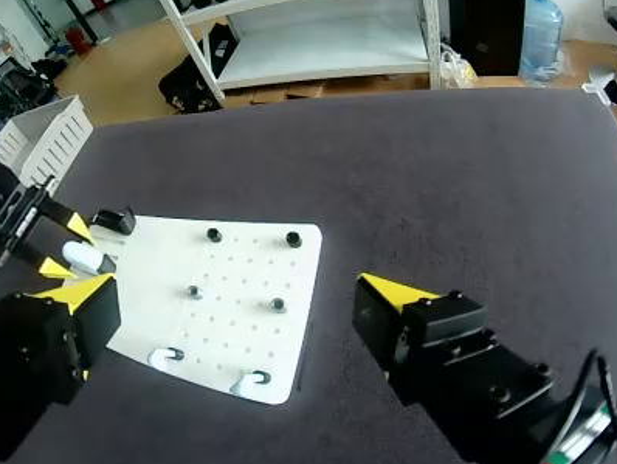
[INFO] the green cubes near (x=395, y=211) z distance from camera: no green cubes in view
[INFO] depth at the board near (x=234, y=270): 29.4 cm
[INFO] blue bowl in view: N
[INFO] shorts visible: N
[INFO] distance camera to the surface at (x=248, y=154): 37.4 cm
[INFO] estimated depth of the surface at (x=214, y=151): 39.1 cm
